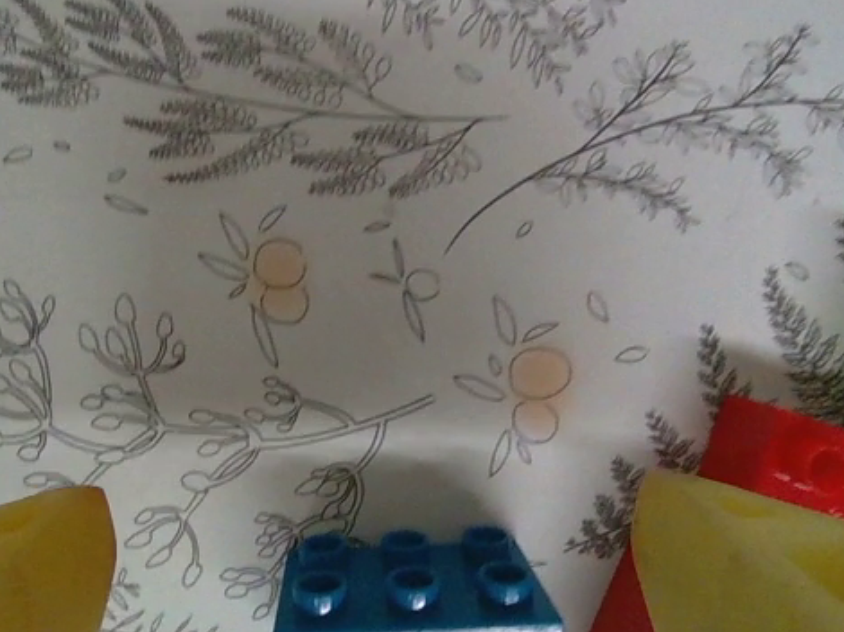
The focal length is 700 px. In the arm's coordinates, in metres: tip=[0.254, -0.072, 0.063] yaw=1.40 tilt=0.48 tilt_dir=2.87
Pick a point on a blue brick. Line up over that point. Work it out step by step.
Blue brick: pixel (417, 609)
Where the gripper would land: (359, 433)
Offset right in the picture ≈ 0.008 m
Offset up in the picture ≈ -0.024 m
Picture right, in the arm's axes = (cos(yaw), sin(yaw)) = (cos(1.40), sin(1.40)) = (0.170, 0.985)
Picture up, in the arm's axes = (-sin(yaw), cos(yaw)) = (-0.985, 0.170)
Move = offset right · picture right + offset up · picture up = 0.008 · (0.170, 0.985) + (-0.024) · (-0.985, 0.170) = (0.025, 0.004) m
Goal = tip + move = (0.254, -0.072) + (0.025, 0.004) = (0.279, -0.068) m
Length of the move = √(0.025² + 0.004²) = 0.025 m
Already lined up (within 0.02 m)? 0.025 ≥ 0.02, so no
